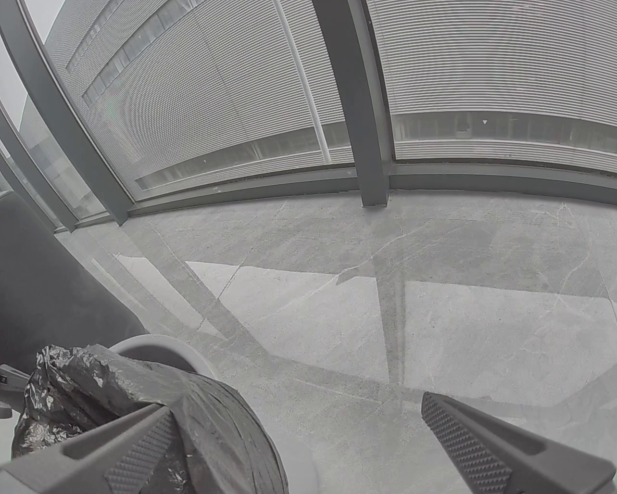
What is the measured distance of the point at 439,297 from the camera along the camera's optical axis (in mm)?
389

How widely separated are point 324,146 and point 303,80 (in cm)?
19.8

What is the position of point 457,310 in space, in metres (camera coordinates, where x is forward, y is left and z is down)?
(0.360, -0.242, 0.098)

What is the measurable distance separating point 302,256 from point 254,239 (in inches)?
7.24

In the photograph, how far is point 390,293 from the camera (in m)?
0.427

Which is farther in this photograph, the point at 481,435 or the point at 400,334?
the point at 400,334

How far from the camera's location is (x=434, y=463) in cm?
21.8

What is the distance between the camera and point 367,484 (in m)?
0.222

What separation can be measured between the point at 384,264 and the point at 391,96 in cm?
40.2

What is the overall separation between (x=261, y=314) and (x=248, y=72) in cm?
66.3

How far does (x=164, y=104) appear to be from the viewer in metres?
0.791

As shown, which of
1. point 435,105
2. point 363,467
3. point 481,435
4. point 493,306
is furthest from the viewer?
point 435,105

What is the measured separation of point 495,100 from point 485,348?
0.525 m

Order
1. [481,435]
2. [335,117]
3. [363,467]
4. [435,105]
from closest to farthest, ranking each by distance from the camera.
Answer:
[481,435] < [363,467] < [435,105] < [335,117]

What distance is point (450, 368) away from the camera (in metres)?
0.300

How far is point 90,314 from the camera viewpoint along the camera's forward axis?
344 mm

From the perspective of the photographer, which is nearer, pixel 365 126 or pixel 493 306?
pixel 493 306

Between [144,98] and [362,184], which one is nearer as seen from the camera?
[362,184]

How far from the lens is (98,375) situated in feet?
0.264

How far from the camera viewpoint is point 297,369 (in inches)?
14.69

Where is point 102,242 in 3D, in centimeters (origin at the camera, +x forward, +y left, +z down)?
(125.0, 125.7, -5.9)

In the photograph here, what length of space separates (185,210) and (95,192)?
0.682 m

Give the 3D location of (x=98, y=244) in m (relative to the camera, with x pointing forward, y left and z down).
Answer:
(1.259, 1.301, -0.049)
